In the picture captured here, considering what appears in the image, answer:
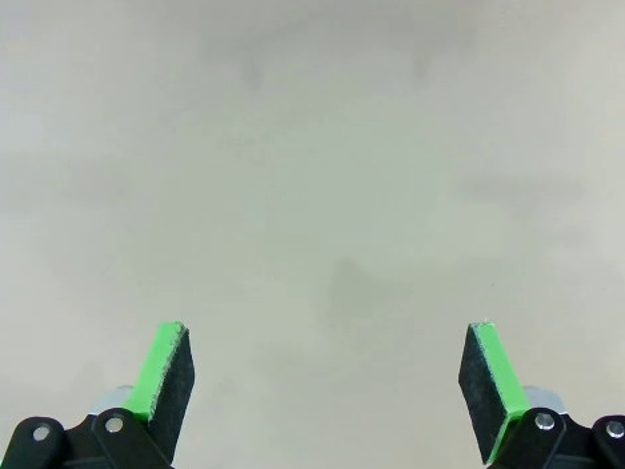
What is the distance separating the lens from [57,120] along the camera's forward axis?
260 millimetres

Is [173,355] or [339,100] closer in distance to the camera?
[173,355]

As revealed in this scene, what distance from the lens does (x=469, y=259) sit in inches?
11.73

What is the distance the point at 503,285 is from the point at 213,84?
0.224 m

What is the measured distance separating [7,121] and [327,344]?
0.249 m

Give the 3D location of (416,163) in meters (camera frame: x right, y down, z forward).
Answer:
(0.063, -0.043, 0.284)

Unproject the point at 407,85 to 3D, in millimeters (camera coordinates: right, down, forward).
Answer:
(56, -89, 276)

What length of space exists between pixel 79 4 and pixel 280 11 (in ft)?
0.413

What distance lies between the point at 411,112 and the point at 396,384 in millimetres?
176

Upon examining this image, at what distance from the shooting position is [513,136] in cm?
28.7

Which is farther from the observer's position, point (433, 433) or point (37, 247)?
point (433, 433)

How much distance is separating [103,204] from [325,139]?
0.139 metres

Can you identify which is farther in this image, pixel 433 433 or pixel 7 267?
pixel 433 433

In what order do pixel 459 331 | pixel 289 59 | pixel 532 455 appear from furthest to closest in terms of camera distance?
pixel 459 331 → pixel 289 59 → pixel 532 455

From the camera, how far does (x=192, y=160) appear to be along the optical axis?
10.72 inches

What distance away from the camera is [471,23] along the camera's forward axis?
272 mm

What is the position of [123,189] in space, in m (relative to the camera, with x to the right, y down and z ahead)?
(-0.113, -0.026, 0.271)

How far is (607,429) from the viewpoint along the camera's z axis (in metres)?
0.085

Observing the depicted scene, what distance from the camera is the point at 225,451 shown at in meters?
0.307

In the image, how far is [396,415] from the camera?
31.3cm

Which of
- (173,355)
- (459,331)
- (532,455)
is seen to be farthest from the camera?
(459,331)

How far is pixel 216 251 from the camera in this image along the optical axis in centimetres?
28.3
